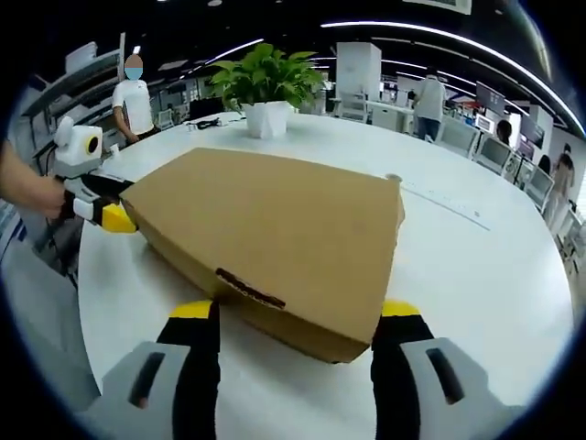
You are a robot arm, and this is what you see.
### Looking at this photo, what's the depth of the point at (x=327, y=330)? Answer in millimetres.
Roughly 70 mm from the viewpoint.

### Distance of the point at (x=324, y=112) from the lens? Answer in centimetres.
It's about 456 cm away.

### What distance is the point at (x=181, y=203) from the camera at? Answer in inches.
Approximately 6 in.

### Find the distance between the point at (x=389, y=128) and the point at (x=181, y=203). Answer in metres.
Best guess: 3.13 m.

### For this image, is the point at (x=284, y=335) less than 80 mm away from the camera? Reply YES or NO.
NO

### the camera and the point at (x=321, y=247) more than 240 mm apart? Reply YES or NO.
NO

